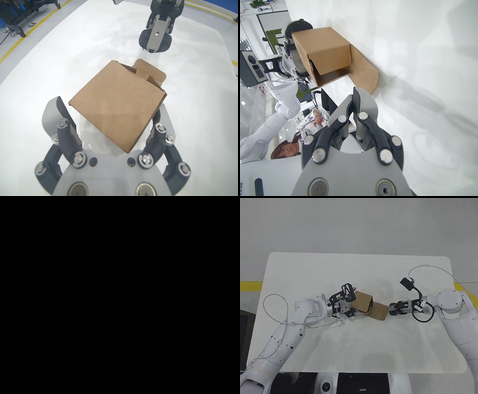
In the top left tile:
What's the minimum gripper opening that fits around the carton at 119,111? -> 8.2 cm
At what distance from the camera does the carton at 119,111 appear? -> 9.3 cm
